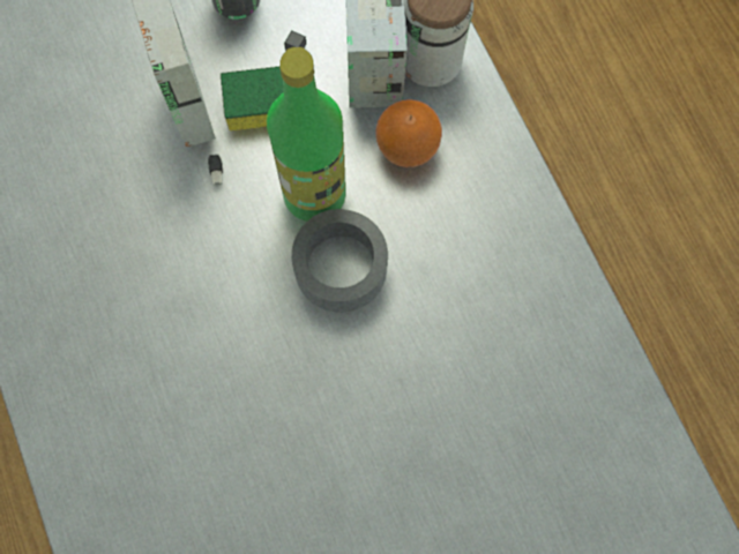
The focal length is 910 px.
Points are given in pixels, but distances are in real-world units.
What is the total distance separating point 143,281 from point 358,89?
1.094 feet

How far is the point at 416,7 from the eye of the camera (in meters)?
0.983

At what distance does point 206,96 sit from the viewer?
3.637ft

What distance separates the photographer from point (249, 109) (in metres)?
1.062

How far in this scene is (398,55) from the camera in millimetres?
991

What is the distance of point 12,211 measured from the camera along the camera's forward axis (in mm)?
1064

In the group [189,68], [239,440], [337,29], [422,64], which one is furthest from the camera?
[337,29]

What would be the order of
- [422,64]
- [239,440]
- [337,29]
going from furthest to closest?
[337,29] > [422,64] > [239,440]

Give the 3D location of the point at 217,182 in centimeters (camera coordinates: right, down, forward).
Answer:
(-17.8, -11.0, 106.5)

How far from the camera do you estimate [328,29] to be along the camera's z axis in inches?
44.73

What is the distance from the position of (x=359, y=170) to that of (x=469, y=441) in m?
0.342

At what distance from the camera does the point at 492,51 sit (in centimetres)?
206.7

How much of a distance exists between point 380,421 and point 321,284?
164 mm

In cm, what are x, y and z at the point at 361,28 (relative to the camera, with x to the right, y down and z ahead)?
(-0.8, -27.1, 98.7)

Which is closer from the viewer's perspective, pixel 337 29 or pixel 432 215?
pixel 432 215

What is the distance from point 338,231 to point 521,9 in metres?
1.259

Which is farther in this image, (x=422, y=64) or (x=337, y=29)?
(x=337, y=29)

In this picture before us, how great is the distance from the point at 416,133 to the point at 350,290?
193mm

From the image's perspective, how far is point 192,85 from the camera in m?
0.963

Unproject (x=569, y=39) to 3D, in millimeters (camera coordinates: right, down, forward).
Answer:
(458, -543, 2077)

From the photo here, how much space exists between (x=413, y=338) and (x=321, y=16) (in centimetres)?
42.8

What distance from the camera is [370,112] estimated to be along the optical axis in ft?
3.622
